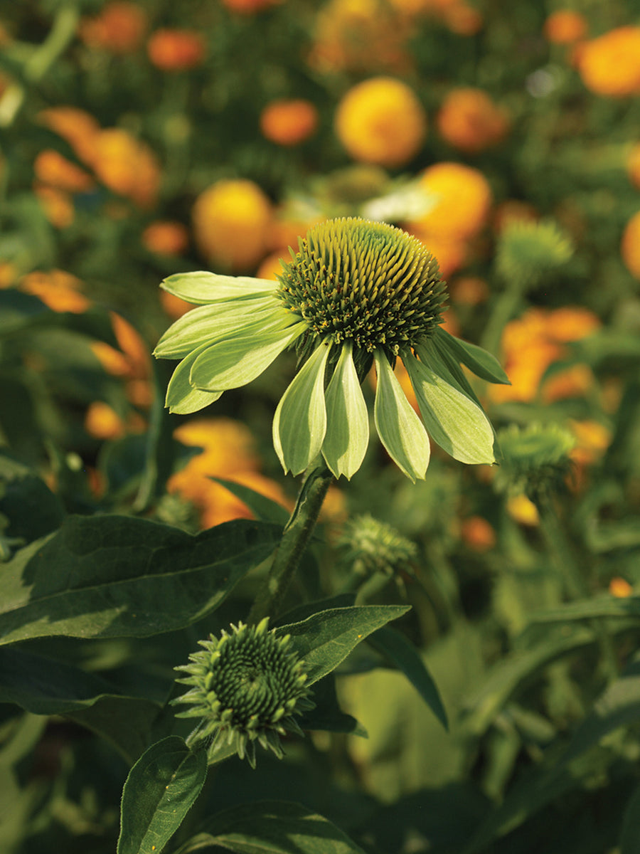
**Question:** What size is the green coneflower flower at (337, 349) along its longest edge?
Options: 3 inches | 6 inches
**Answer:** 3 inches

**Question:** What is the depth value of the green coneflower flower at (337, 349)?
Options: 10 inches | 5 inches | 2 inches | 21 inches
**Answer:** 10 inches

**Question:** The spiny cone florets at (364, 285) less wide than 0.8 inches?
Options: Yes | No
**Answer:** No

